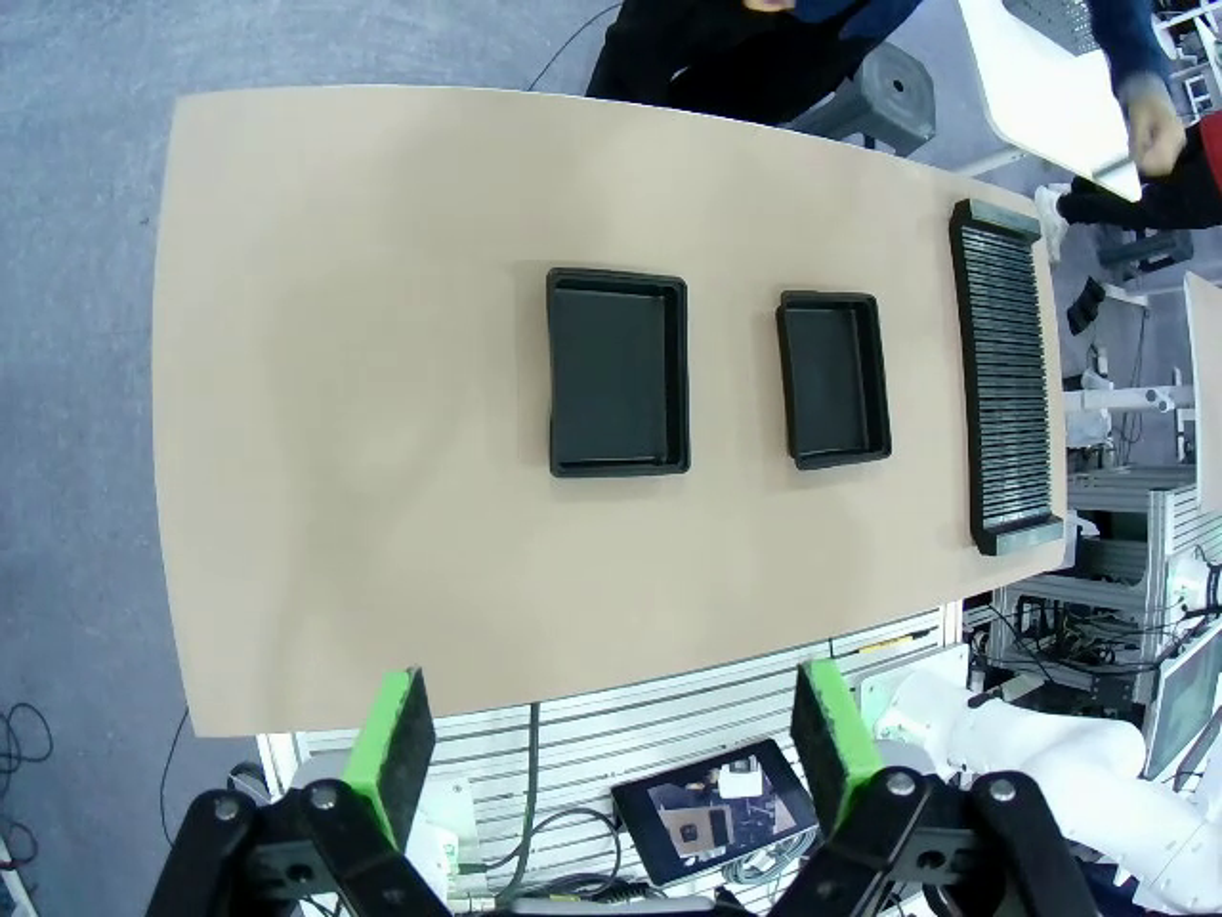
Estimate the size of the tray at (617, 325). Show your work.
Actual span ≈ 19.1 cm
Edges: (615, 272), (620, 475)
Apparent span = √((620 - 615)² + (475 - 272)²) = 203 px
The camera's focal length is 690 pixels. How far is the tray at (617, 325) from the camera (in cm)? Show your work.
Depth = focal length × actual span / apparent span = 690 × 19.1 / 203 = 64.9 cm
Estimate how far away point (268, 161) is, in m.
0.529
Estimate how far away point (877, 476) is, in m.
0.784
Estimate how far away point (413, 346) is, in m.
0.587
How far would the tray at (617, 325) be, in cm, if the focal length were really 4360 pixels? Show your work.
Depth = focal length × actual span / apparent span = 4360 × 19.1 / 203 = 410.2 cm
